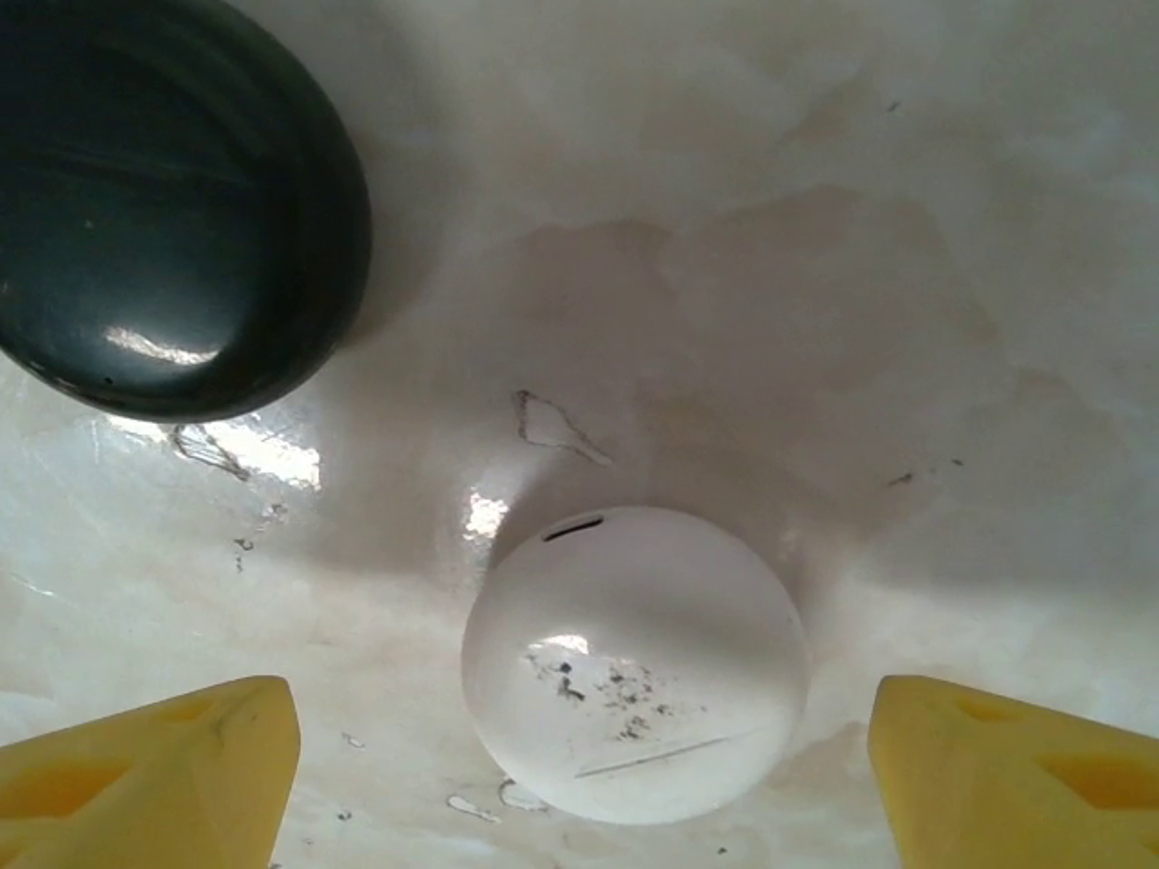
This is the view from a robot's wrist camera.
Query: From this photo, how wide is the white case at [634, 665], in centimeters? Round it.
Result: Just about 5 cm.
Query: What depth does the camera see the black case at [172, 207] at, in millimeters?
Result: Approximately 73 mm.
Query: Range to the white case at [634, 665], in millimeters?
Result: The camera is 93 mm from the white case at [634, 665].
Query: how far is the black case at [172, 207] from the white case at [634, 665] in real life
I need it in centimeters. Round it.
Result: About 8 cm, straight-line.
